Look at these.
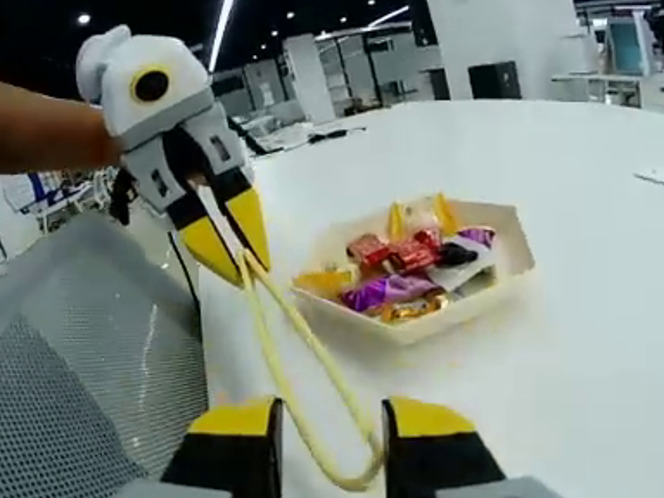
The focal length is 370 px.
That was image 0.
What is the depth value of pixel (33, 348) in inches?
6.9 in

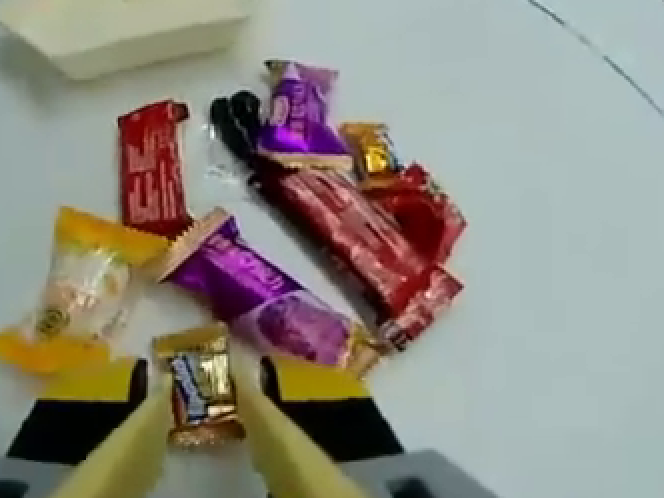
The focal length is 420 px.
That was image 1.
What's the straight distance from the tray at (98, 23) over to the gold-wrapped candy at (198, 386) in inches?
10.4 in

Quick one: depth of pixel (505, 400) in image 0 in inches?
7.1 in

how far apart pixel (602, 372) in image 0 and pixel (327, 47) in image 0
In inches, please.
238.9 in

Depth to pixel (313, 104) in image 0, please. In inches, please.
217.0 in

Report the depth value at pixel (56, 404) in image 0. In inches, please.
6.2 in

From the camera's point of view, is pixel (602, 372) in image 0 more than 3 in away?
yep

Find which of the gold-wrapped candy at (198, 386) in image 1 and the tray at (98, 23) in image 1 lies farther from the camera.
the tray

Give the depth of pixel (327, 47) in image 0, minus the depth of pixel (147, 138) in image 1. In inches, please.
199.5 in

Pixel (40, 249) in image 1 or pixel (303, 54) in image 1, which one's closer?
pixel (40, 249) in image 1

